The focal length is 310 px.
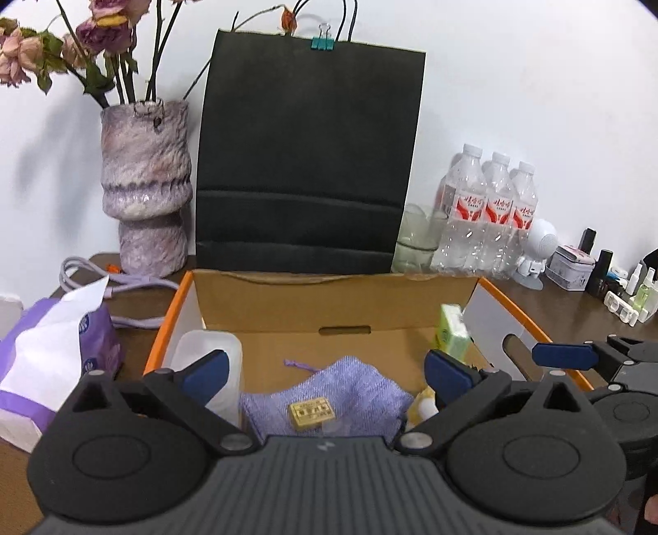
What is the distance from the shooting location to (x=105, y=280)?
19.9 centimetres

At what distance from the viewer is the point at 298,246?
0.377 meters

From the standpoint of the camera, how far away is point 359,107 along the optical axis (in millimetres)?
311

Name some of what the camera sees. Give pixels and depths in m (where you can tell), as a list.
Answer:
- cardboard box (296, 301): 0.305 m
- lilac woven pouch (329, 395): 0.240 m
- purple tissue packet (45, 358)
- small yellow tag (311, 415): 0.214 m
- clear plastic tub (206, 350)

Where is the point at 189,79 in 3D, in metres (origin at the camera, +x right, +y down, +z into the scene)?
(-0.201, -0.289, 0.348)

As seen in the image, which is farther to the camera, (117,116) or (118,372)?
(117,116)

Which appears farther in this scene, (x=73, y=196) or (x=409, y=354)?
(x=73, y=196)

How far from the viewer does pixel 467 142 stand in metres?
0.442

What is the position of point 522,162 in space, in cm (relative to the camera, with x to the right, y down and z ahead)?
(34.3, -20.0, 43.3)

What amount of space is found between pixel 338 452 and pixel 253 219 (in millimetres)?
328

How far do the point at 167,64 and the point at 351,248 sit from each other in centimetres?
39.4

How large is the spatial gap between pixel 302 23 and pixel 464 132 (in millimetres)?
309

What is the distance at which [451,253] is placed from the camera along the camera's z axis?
1.590ft

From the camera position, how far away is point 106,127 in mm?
268

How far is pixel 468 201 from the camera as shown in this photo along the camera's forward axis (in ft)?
1.418

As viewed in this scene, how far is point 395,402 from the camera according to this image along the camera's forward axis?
23.0cm

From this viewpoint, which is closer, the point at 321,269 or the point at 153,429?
the point at 153,429

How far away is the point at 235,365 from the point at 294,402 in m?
0.084
